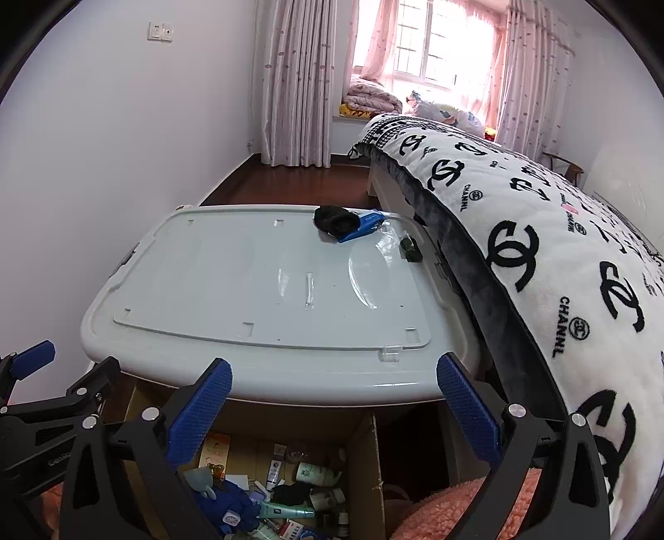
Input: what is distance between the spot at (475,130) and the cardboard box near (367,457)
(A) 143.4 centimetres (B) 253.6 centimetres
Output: (B)
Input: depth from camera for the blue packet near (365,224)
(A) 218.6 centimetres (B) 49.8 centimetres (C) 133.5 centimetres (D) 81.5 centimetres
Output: (B)
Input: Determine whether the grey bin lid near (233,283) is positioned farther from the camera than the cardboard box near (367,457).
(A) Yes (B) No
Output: (A)
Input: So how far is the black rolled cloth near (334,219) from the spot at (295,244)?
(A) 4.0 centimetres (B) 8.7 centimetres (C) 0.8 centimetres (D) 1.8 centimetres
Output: (B)
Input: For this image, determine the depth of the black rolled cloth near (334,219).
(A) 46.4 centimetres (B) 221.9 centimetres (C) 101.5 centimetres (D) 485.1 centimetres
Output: (A)
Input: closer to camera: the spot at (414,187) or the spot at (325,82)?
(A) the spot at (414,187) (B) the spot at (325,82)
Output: (A)
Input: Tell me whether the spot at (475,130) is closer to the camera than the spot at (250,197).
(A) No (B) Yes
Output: (A)
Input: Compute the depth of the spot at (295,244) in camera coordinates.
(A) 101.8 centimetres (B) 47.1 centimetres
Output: (B)
